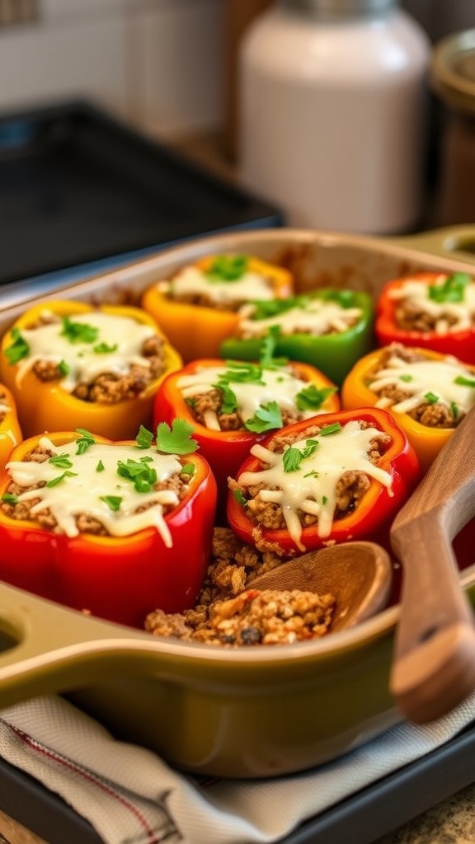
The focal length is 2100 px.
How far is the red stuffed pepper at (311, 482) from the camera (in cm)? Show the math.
Endpoints: (227, 507), (418, 463)
Actual size ≈ 8.2 cm
Size in pixels = √((418 − 227)² + (507 − 463)²) = 196 px
Depth = focal length × actual size ÷ size in pixels = 2100 × 8.2 ÷ 196 = 87.9 cm
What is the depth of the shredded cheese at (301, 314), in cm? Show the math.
Endpoints: (238, 317), (362, 313)
Actual size ≈ 6.1 cm
Size in pixels = √((362 − 238)² + (317 − 313)²) = 124 px
Depth = focal length × actual size ÷ size in pixels = 2100 × 6.1 ÷ 124 = 103.3 cm
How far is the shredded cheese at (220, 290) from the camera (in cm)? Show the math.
Endpoints: (158, 285), (274, 296)
Actual size ≈ 5.9 cm
Size in pixels = √((274 − 158)² + (296 − 285)²) = 117 px
Depth = focal length × actual size ÷ size in pixels = 2100 × 5.9 ÷ 117 = 105.9 cm
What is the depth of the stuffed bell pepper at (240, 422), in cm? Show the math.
Endpoints: (217, 489), (337, 390)
Actual size ≈ 7.0 cm
Size in pixels = √((337 − 217)² + (489 − 390)²) = 156 px
Depth = focal length × actual size ÷ size in pixels = 2100 × 7.0 ÷ 156 = 94.2 cm
